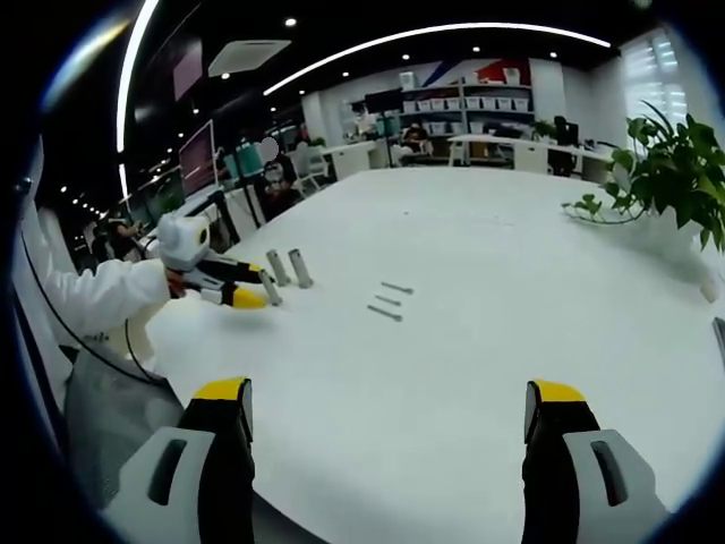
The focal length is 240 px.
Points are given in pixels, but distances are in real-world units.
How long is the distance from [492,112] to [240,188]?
4581mm

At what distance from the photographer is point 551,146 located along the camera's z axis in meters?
1.908

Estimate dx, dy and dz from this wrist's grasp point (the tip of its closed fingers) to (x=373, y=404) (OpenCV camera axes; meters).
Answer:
(-0.007, 0.056, 0.084)

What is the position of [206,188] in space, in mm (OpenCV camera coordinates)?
(-581, -311, 640)

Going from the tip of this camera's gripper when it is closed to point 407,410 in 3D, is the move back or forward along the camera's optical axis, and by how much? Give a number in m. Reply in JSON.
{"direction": "forward", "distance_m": 0.073}

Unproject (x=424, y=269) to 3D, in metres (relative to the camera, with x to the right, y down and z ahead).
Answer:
(0.074, -0.016, 0.374)

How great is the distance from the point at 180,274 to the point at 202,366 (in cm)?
13.7

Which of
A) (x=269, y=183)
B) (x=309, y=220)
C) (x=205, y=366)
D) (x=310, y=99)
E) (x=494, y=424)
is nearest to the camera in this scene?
(x=494, y=424)

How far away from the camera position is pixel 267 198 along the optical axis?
85.06 inches

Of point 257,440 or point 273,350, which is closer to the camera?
point 257,440

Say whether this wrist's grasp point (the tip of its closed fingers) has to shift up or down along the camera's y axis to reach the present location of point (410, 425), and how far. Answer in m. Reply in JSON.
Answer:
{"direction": "down", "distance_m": 0.067}

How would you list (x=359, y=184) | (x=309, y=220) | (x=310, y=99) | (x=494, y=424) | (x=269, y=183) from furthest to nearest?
(x=310, y=99) > (x=269, y=183) > (x=359, y=184) > (x=309, y=220) > (x=494, y=424)

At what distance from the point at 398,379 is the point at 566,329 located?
21.0 centimetres

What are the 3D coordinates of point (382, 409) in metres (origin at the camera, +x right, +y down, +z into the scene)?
(0.005, 0.121, 0.203)

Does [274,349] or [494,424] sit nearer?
[494,424]

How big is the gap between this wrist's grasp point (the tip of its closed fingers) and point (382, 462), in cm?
9.6

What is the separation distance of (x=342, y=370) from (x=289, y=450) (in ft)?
0.347

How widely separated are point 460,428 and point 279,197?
2490mm

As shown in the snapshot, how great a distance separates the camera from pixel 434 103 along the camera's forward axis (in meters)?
4.008

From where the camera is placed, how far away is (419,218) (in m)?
0.540

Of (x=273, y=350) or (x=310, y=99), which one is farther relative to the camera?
(x=310, y=99)

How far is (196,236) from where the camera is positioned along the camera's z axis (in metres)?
0.262

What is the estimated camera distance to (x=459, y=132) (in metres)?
4.138

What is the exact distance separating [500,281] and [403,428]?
0.782ft

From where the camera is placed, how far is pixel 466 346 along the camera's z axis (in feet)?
0.798

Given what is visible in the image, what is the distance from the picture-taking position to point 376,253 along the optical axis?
1.441 feet

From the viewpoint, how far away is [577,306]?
0.242m
